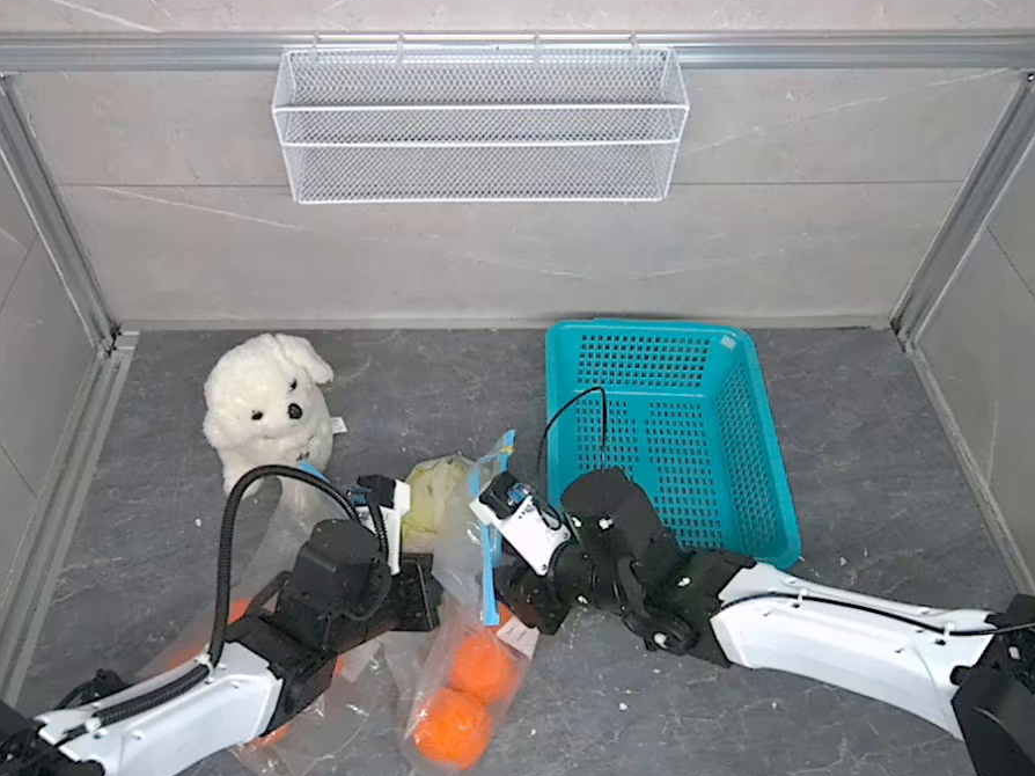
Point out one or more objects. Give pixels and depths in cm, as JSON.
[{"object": "orange one right bag", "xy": [478, 670], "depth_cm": 83.9}]
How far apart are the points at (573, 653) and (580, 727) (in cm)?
8.0
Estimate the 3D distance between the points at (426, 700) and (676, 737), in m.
0.263
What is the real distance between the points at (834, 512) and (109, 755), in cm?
86.3
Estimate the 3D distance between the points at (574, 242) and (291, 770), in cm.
73.6
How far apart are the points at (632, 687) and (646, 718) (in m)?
0.035
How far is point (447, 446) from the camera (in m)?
1.098
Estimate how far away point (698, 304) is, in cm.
124.8
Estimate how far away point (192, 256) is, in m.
1.176
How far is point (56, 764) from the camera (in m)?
0.463
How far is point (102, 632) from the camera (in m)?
0.939
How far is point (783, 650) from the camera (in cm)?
57.7
